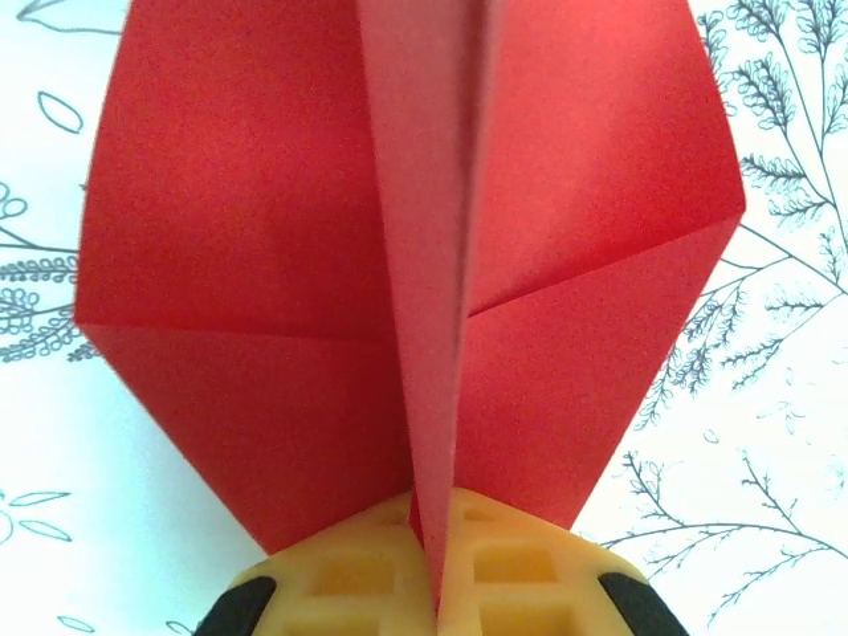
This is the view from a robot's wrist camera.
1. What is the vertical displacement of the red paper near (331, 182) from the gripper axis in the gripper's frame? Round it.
2 inches up
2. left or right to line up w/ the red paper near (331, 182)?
left
